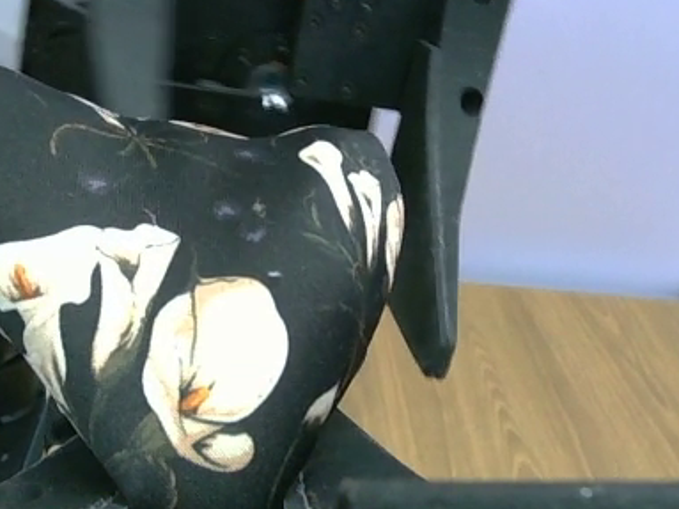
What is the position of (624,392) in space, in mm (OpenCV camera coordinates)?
(271, 133, 693)

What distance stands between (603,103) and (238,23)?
2.046 ft

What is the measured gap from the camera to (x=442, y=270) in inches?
7.41

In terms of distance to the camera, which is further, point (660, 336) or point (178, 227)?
point (660, 336)

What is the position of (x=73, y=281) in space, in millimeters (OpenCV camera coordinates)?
(-29, 3, 74)

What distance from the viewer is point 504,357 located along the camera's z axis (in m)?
0.706

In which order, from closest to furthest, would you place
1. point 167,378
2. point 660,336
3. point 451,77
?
point 167,378, point 451,77, point 660,336

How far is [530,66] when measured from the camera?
727 millimetres

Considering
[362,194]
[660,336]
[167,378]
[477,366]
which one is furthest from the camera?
[660,336]

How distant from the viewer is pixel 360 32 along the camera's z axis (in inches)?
8.53

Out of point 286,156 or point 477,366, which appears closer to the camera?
point 286,156

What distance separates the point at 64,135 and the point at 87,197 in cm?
1.1

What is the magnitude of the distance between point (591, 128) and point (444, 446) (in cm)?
38.7

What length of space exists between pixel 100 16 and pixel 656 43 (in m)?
0.679

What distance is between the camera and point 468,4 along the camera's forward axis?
0.209 meters

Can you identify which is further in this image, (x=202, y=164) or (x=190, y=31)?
(x=190, y=31)

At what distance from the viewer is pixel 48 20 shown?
0.989 feet

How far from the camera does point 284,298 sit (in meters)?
0.076

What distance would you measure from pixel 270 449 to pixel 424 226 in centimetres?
13.3

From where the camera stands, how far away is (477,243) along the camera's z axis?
0.843 m

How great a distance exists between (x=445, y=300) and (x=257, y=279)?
11.5 centimetres

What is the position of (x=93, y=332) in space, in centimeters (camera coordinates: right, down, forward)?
(-2.6, 0.8, 7.2)

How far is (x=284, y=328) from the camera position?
0.245ft
